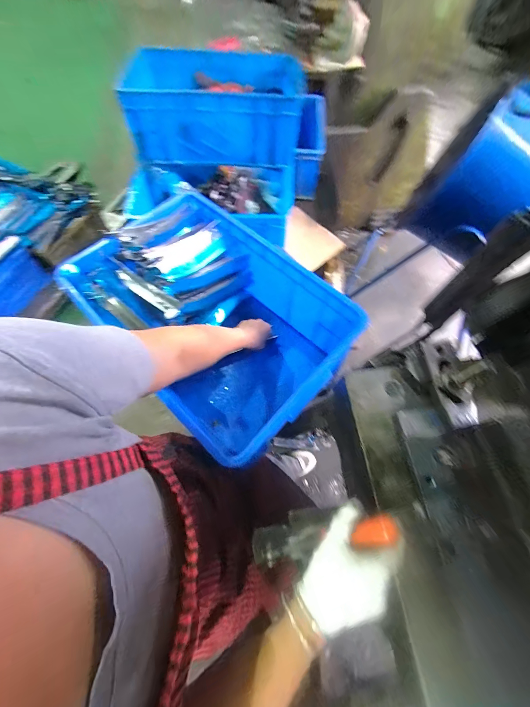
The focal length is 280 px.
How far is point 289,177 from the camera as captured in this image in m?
0.883

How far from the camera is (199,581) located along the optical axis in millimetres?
394

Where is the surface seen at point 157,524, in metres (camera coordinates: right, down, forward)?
(-0.093, 0.149, 0.244)

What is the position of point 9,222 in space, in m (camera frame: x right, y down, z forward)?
(-1.099, -0.562, 1.207)

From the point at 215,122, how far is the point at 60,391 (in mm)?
824

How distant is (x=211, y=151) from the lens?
79.6 centimetres

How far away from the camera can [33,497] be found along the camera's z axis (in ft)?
0.530

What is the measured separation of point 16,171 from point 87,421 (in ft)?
5.996

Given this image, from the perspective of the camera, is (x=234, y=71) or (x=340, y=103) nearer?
(x=234, y=71)

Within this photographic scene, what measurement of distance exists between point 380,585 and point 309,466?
862 millimetres

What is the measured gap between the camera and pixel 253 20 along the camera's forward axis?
108.1 cm

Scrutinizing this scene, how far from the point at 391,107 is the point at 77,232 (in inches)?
57.03

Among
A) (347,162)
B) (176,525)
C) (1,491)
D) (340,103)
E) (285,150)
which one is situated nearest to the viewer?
(1,491)

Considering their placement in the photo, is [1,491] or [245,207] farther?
[245,207]

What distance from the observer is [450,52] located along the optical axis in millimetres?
1170

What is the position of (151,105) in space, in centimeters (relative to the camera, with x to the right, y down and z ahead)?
(-27.5, -60.0, 67.8)

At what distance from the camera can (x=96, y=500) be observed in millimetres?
194

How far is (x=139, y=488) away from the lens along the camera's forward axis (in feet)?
0.779

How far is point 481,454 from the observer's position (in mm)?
280

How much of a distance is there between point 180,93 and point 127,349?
2.347 ft

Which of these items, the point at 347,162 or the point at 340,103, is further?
the point at 347,162

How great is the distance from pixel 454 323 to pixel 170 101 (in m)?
0.829

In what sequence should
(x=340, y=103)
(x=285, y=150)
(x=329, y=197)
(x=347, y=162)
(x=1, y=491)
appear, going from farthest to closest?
1. (x=347, y=162)
2. (x=340, y=103)
3. (x=329, y=197)
4. (x=285, y=150)
5. (x=1, y=491)
